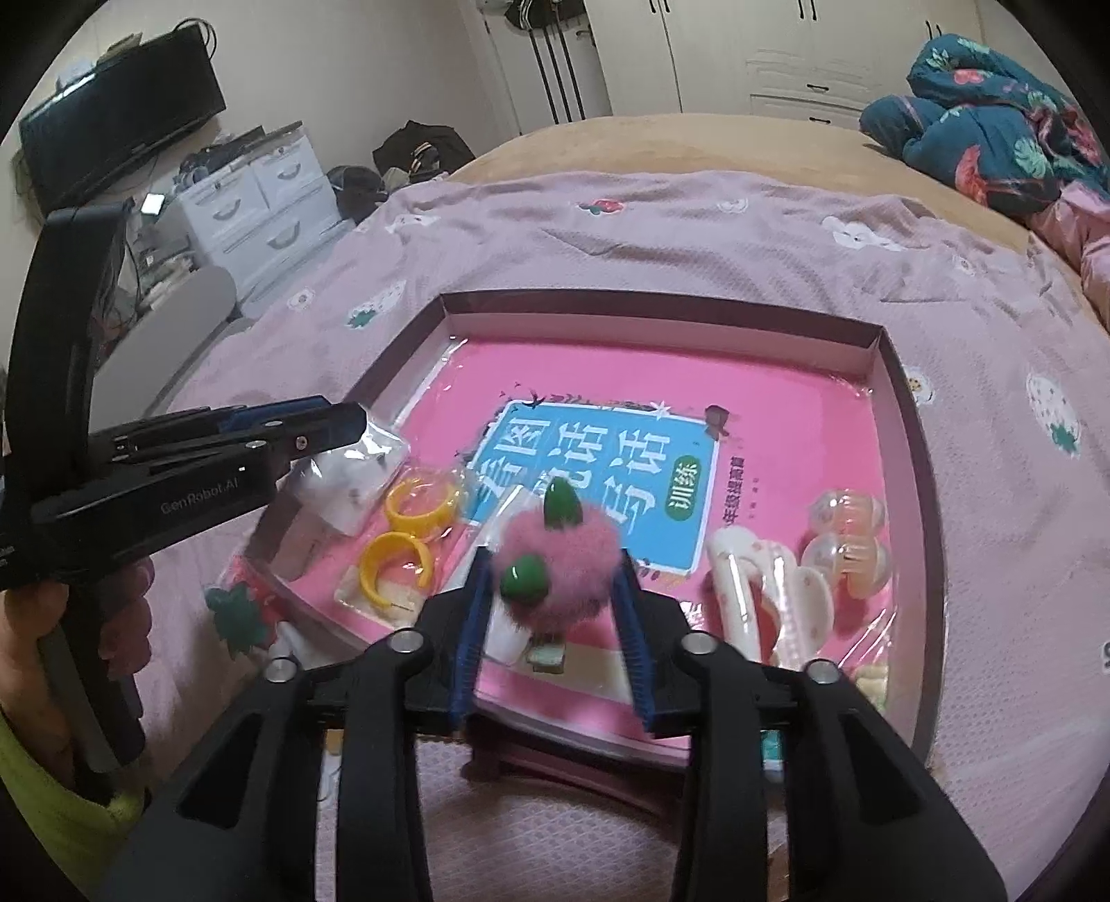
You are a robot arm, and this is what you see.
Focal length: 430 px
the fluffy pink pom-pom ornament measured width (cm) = 3.8
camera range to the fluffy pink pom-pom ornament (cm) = 11.1
